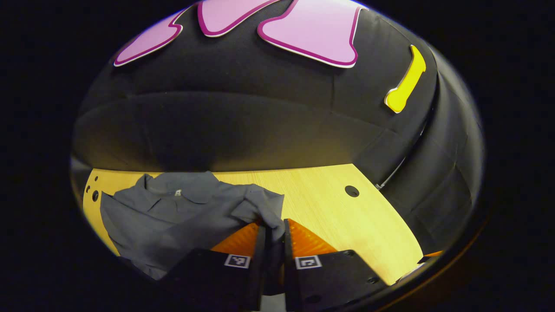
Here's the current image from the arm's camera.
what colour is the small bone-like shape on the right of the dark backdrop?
yellow
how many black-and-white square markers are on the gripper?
There are two markers.
How far is the grey button-up shirt at (174, 216) away from point (292, 172) in centimeters? Round it. Say it as you would aloud.
thirty-three centimetres
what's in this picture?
A fisheye view of a gripper over a light wooden table with a dark grey collared garment on it, in front of a black backdrop with pink and yellow shapes.
